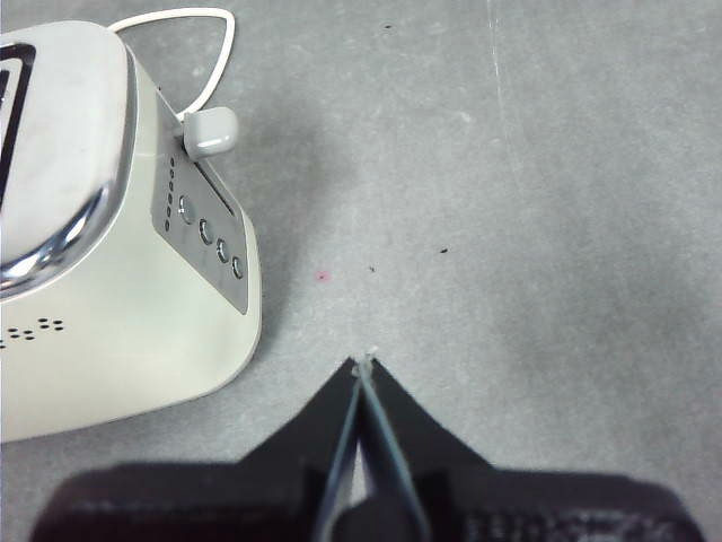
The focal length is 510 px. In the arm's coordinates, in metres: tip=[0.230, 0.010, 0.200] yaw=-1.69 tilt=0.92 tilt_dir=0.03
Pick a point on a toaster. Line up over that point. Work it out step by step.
Toaster: at (131, 288)
Spot straight below the gripper: (428, 480)
Gap right in the picture ≈ -0.114 m
Gap up in the picture ≈ 0.059 m
Picture right, in the arm's axes = (cos(yaw), sin(yaw)) = (cos(-1.69), sin(-1.69)) = (-0.119, -0.993)
Picture up, in the arm's axes = (-sin(yaw), cos(yaw)) = (0.993, -0.119)
Move = gap right · picture right + gap up · picture up = -0.114 · (-0.119, -0.993) + 0.059 · (0.993, -0.119) = (0.072, 0.106) m
Goal = tip + move = (0.230, 0.010) + (0.072, 0.106) = (0.302, 0.116) m
Length of the move = √(0.072² + 0.106²) = 0.128 m
Lined up before the move (within 0.02 m)? 0.128 ≥ 0.02, so no
